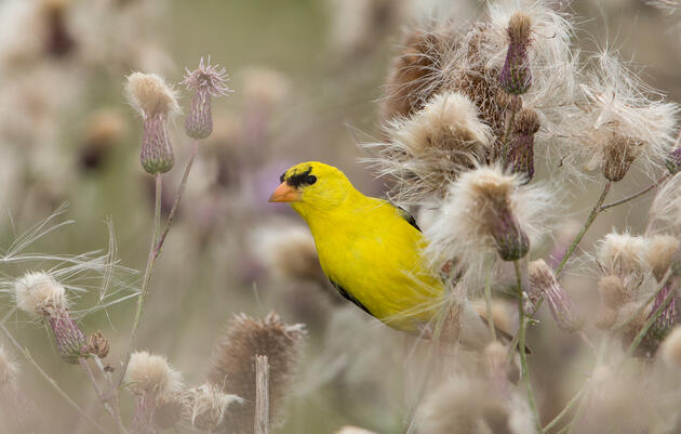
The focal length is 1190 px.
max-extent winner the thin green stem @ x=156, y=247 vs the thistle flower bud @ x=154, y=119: the thin green stem
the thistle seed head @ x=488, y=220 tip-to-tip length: 3.9cm
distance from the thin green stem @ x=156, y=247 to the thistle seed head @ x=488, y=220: 10.3cm
